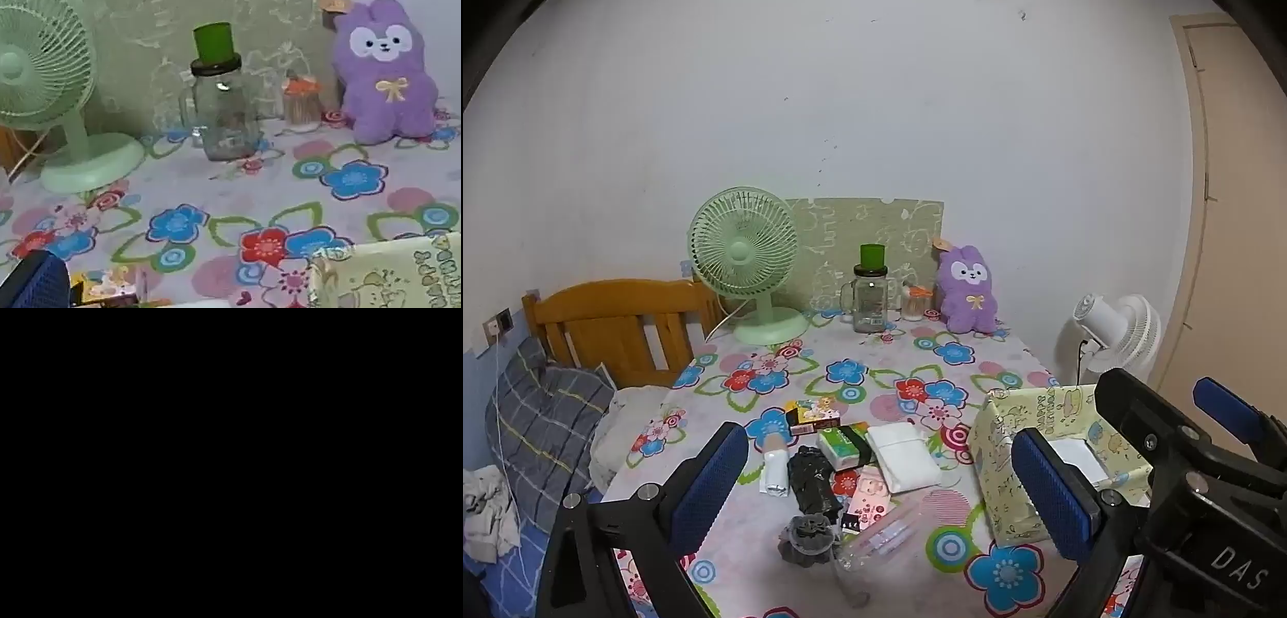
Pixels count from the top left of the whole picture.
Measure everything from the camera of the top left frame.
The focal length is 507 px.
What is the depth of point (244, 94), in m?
0.703
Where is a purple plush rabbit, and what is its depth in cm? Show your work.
Pixel: (384, 76)
Edge pixels: (339, 81), (425, 63)
Span in the image = sqrt((425 - 339)^2 + (81 - 63)^2) = 88 px
Physical span: about 12.6 cm
Distance from the camera = focal length * physical span / span in the image = 507 * 12.6 / 88 = 72.6 cm
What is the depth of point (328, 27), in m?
0.795
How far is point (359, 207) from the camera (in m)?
0.555
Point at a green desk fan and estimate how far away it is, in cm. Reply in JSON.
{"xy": [23, 67], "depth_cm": 57.2}
